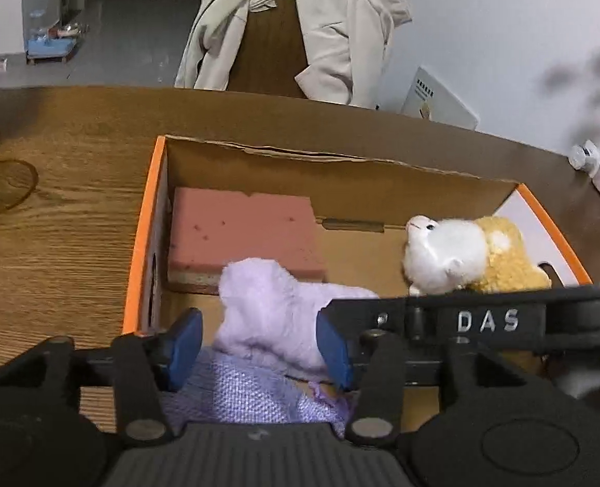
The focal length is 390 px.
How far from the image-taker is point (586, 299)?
0.302ft

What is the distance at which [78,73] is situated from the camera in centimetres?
187.3

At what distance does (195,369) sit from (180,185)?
152 mm

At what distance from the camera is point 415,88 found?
4.558 ft

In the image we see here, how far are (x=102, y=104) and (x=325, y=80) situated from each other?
2.191 ft

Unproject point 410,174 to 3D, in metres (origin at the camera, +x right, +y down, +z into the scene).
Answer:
(0.089, -0.053, 0.297)

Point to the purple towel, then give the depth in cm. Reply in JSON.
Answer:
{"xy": [278, 321], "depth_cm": 18.5}

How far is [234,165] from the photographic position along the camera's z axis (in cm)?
26.4

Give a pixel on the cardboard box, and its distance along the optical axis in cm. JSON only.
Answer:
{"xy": [151, 239], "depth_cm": 18.7}

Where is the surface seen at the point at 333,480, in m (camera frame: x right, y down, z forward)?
(0.006, 0.035, 0.050)

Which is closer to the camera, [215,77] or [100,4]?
[215,77]

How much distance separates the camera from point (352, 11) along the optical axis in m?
0.838

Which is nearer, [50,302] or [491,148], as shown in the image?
[50,302]

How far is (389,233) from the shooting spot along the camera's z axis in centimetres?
33.3

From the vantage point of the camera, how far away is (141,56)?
2196 millimetres

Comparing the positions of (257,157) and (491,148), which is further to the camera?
(491,148)

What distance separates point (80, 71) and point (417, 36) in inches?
74.06

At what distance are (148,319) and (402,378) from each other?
0.128m

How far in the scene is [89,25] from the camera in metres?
2.493
